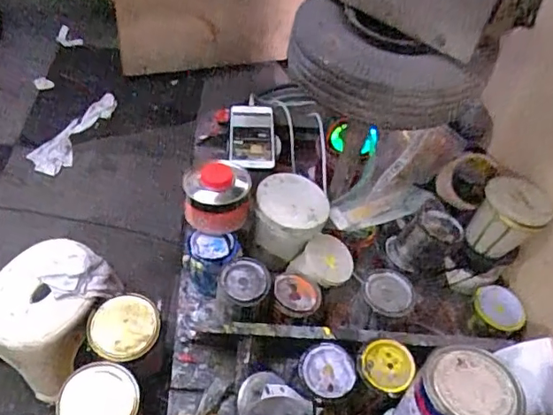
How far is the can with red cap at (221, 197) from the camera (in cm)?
80.8
